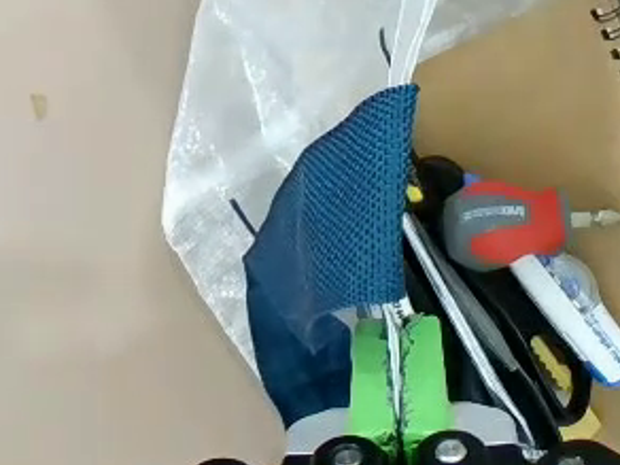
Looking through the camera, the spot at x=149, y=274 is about 345 millimetres away.
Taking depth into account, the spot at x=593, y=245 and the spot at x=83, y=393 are 231 millimetres apart.
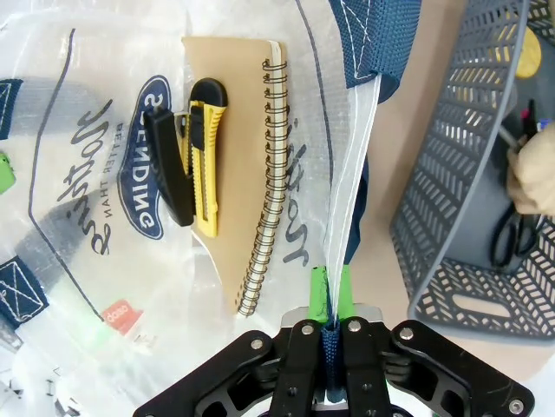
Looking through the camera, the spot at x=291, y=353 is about 91 millimetres away.
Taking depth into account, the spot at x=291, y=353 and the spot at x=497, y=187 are 294 millimetres apart.
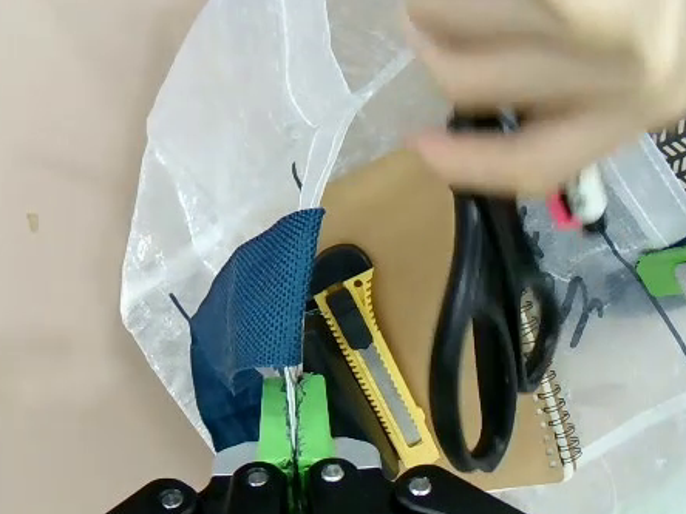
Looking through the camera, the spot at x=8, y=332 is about 298 millimetres away.
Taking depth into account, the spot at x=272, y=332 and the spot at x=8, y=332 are 249 millimetres apart.
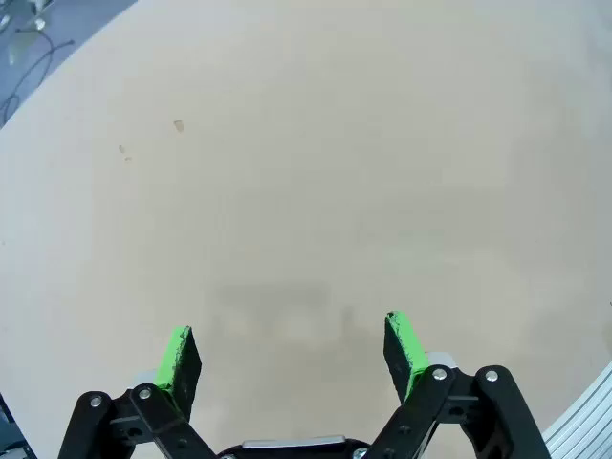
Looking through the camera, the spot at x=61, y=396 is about 260 millimetres away.
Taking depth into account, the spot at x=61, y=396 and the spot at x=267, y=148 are 314 millimetres apart.
